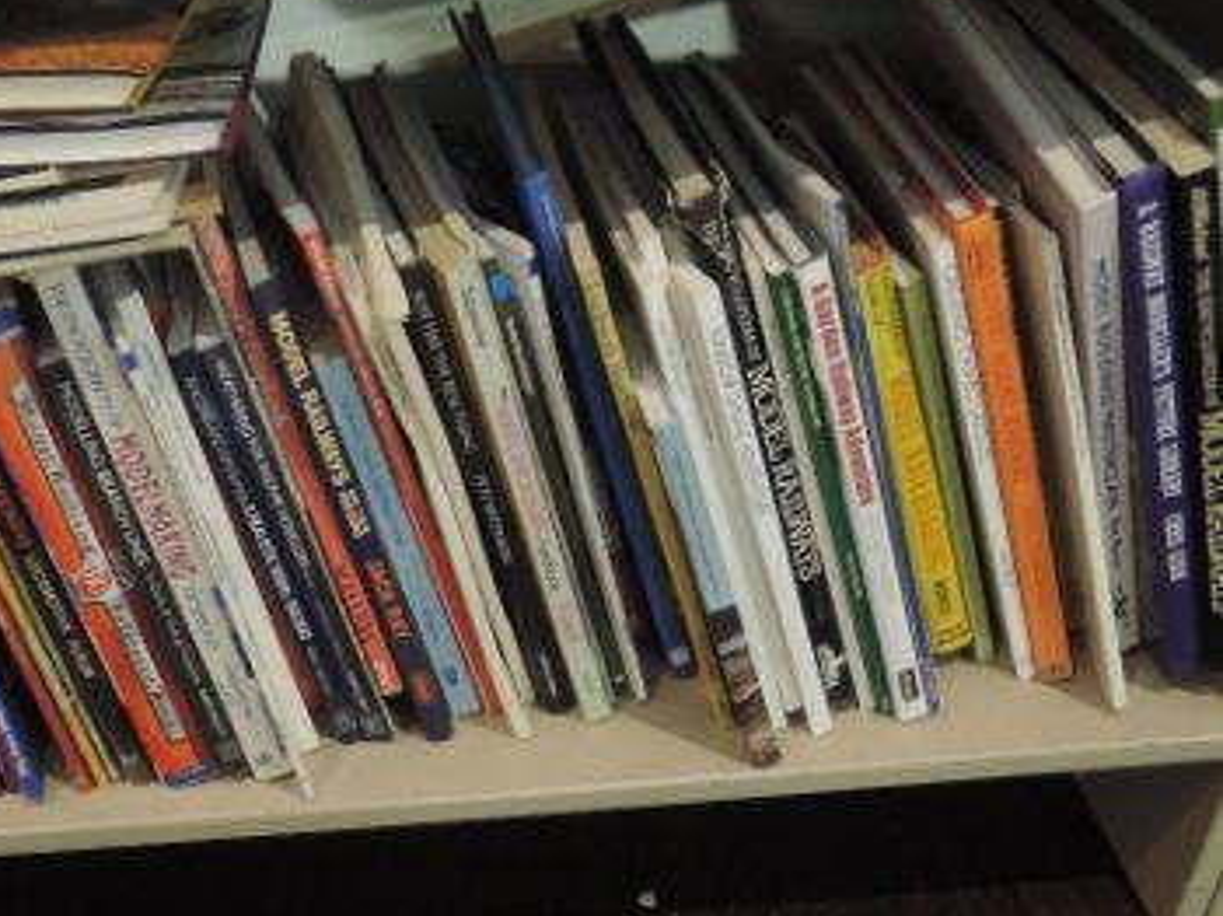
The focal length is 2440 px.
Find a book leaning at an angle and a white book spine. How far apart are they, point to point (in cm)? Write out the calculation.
Book leaning at an angle: at (1081, 242), depth ~ 116.5 cm
White book spine: at (155, 505), depth ~ 121.1 cm
Gap across the image ~ 46.4 cm
Depth gap = 121.1 - 116.5 = 4.6 cm
Total distance = sqrt(gap across the image**2 + depth gap**2) = sqrt(46.4**2 + 4.6**2) = 46.6 cm
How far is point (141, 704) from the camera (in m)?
1.28
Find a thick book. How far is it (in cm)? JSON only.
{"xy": [574, 337], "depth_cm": 119.7}
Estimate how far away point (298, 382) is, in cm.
119.3
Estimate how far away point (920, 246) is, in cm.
118.7
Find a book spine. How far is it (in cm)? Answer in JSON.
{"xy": [773, 449], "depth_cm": 121.6}
